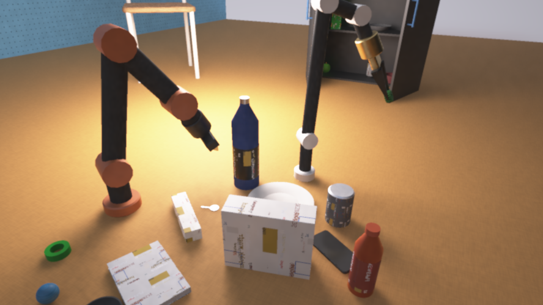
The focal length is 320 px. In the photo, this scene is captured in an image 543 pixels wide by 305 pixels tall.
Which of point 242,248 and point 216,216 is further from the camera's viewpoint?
point 216,216

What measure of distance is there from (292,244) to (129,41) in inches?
24.49

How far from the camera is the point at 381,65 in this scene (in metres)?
1.062

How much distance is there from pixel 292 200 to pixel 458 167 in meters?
0.695

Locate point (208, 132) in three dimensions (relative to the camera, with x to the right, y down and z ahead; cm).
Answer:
(-19.9, -6.4, 102.4)

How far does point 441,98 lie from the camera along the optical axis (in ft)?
6.448

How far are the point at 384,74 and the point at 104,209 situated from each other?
979 mm

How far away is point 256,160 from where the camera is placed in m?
1.057

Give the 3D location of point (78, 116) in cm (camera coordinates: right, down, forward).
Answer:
(-97.5, -18.2, 163.1)

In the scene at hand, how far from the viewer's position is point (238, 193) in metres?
1.073

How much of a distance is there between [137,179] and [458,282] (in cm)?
100.9

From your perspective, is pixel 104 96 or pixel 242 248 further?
pixel 104 96

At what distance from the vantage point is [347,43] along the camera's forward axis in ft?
7.727

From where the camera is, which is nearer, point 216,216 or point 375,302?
point 375,302

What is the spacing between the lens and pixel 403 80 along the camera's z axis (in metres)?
1.887

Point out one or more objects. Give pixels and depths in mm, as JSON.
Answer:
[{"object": "bottle", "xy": [245, 146], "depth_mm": 1011}, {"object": "phone", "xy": [334, 250], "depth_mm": 843}, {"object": "book", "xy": [148, 277], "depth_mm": 748}, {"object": "can", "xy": [339, 205], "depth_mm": 891}]

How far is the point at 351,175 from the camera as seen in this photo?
1185 mm

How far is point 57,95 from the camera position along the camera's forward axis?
6.248 feet
